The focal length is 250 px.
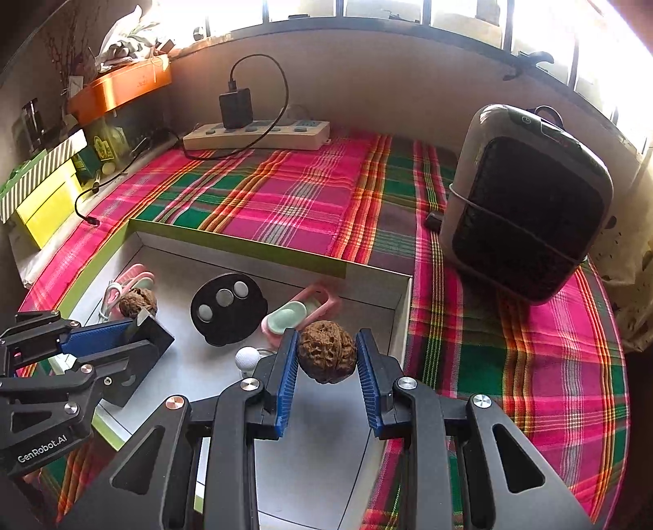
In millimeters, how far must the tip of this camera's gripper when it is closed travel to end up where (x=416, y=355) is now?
59

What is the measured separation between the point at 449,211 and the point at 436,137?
11.51 inches

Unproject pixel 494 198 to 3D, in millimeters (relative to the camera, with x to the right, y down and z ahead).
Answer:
(107, -47, 126)

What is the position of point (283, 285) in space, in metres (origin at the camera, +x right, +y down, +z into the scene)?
(-0.028, 0.008, 0.173)

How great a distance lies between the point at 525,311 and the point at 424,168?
0.235 metres

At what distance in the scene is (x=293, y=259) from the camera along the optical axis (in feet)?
0.506

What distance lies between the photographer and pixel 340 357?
0.347ft

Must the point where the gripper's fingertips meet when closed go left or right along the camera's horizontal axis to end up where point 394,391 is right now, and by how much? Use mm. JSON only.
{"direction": "right", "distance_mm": 23}

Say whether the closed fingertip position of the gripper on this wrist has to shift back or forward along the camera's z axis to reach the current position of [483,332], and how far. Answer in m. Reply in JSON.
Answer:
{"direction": "forward", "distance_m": 0.019}

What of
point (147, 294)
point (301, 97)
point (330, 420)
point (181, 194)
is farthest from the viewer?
point (301, 97)

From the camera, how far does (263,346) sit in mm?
145

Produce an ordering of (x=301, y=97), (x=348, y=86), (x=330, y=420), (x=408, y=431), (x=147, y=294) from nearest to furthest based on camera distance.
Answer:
1. (x=408, y=431)
2. (x=330, y=420)
3. (x=147, y=294)
4. (x=348, y=86)
5. (x=301, y=97)

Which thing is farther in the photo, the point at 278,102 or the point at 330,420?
the point at 278,102

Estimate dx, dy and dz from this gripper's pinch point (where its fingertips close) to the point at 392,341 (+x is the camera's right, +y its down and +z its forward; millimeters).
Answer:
(39, 3, 12)

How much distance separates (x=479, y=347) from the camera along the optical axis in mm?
142

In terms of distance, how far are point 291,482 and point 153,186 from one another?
38.0 centimetres

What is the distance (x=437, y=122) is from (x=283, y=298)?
1.276ft

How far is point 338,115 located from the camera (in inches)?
15.15

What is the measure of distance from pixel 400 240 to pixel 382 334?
0.306 ft

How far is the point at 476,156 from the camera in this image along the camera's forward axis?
0.405ft

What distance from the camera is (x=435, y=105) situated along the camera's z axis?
0.317 meters

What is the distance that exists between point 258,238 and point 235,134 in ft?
0.796

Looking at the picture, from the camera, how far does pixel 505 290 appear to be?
6.14 inches

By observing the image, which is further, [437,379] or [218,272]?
[218,272]

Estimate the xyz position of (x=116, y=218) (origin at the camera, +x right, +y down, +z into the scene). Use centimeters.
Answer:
(-27.4, -7.3, 24.2)

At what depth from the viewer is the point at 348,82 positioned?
1.089 feet

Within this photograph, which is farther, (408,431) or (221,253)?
(221,253)
